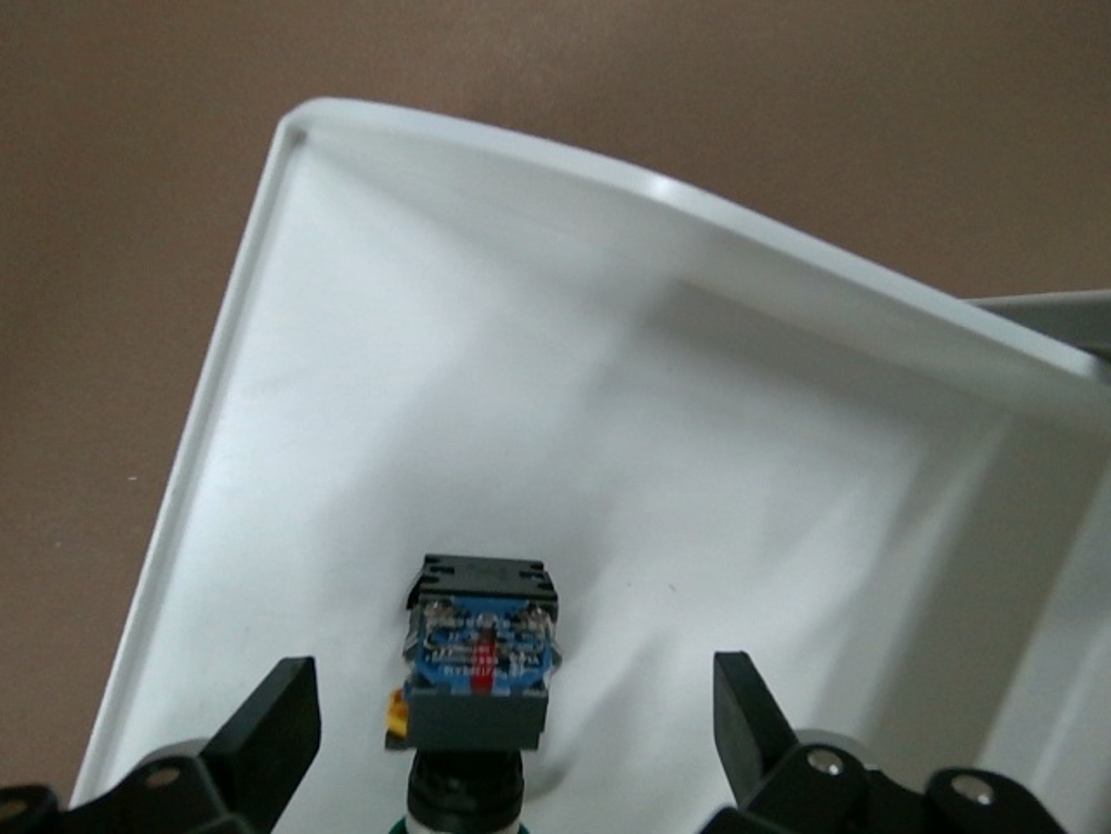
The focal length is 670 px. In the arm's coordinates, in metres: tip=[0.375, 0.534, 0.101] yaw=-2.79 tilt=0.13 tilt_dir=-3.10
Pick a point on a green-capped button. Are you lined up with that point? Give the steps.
Green-capped button: at (481, 652)
Where the gripper would land: (515, 664)
Error right in the image ≈ -0.008 m
Error up in the image ≈ 0.004 m
Image right, in the arm's axes = (cos(yaw), sin(yaw)) = (cos(-2.79), sin(-2.79)) = (-0.939, -0.344)
Image up, in the arm's axes = (-sin(yaw), cos(yaw)) = (0.344, -0.939)
Move = error right × image right + error up × image up = -0.008 × (-0.939, -0.344) + 0.004 × (0.344, -0.939) = (0.009, -0.001) m
Goal = tip + move = (0.375, 0.534) + (0.009, -0.001) = (0.384, 0.533) m
Length of the move = √(0.009² + (-0.001)²) = 0.009 m
Lined up (within 0.02 m)? 0.009 < 0.02, so yes
